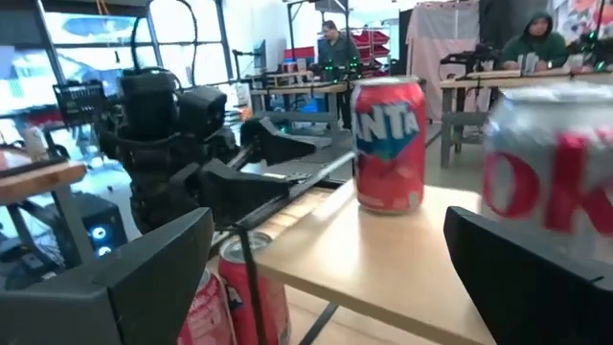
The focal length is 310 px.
Q: Does reaching the red cola can at (388, 102) with the camera take a longer move than reaching the silver can at (548, 175)?
A: yes
Q: Which way does the silver-and-red can at (233, 267) slide in the picture if it's pulled away from the red cola can at (388, 102), right or left?
A: left
Q: Sweeping the silver-and-red can at (233, 267) closer to the silver can at (548, 175): fingers go on which side of the silver-and-red can at (233, 267), left or right, in the camera view?
A: left
Q: If a hand at the photo's centre reaches for the silver can at (548, 175), does it go left or right?
A: right
Q: In 'the silver-and-red can at (233, 267) is ___ the camera than the silver can at (548, 175)', which phrase, farther from or closer to, would make the sentence wrong?
A: closer to
Q: Ranking the objects by how close they appear to the image's bottom edge, closest first, does the silver can at (548, 175) rank above the silver-and-red can at (233, 267)?
A: no
